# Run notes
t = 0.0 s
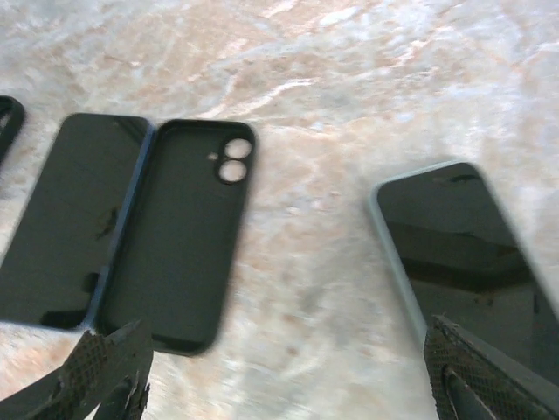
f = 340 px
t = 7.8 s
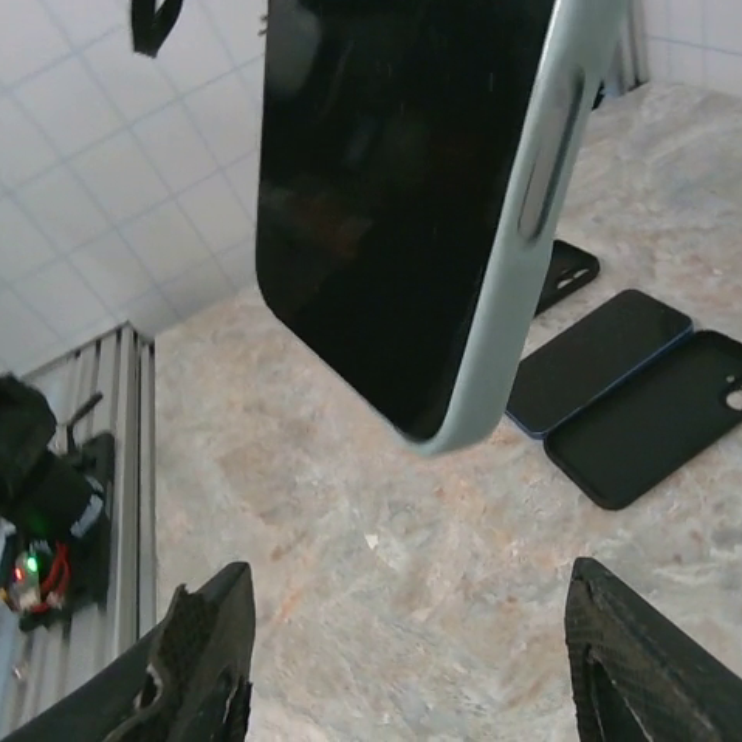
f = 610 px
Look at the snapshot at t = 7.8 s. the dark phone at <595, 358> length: 5.9 inches
